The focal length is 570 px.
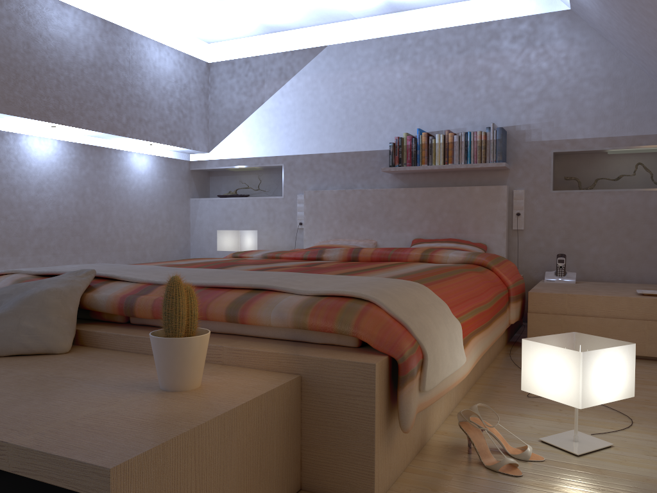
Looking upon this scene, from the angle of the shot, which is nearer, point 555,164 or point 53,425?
point 53,425

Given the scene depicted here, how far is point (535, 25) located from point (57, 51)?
130 inches

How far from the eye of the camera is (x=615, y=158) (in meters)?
4.12

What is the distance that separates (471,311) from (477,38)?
275 centimetres

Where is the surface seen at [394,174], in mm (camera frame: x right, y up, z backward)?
(529, 575, -4535)

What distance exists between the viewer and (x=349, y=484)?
1440 mm

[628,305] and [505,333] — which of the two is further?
[505,333]

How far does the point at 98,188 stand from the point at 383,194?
87.8 inches

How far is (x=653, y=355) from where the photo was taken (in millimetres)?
2959

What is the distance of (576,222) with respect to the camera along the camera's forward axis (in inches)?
156

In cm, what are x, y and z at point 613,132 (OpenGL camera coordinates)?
(193, 77, -386)

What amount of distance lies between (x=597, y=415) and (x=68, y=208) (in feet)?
12.1

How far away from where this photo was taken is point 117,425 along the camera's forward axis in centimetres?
111

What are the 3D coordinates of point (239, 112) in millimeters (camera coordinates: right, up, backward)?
(-805, 1212, -5154)

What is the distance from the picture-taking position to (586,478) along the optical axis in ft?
5.17

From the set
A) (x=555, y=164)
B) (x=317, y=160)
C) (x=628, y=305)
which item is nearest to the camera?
(x=628, y=305)

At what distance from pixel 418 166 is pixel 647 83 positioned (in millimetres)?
1589

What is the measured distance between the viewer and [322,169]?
481cm

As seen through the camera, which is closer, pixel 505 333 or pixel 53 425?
pixel 53 425

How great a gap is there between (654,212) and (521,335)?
1.22 metres

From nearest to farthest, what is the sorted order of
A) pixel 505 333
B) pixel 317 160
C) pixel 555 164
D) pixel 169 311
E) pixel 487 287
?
pixel 169 311
pixel 487 287
pixel 505 333
pixel 555 164
pixel 317 160

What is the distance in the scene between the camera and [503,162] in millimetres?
3953

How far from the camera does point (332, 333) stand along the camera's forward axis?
160cm
